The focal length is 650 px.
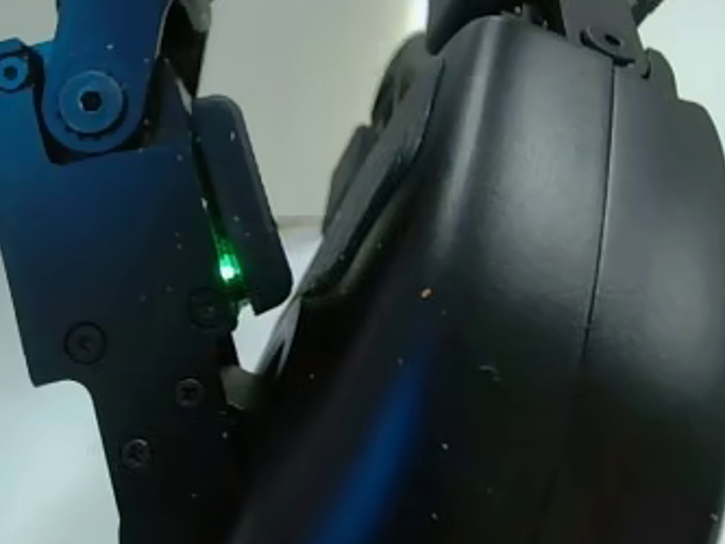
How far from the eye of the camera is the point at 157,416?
0.07m

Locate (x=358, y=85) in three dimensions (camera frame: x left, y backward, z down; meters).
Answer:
(0.001, -0.222, -0.064)

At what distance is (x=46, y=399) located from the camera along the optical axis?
20.1cm

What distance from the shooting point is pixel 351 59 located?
214 millimetres

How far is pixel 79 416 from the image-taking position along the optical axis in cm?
19.9

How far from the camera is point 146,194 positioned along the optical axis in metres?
0.07

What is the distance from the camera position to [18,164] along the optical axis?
0.208ft

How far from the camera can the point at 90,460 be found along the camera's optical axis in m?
0.19

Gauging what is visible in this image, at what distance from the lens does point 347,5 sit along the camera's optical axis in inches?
7.90

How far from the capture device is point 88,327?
2.61 inches
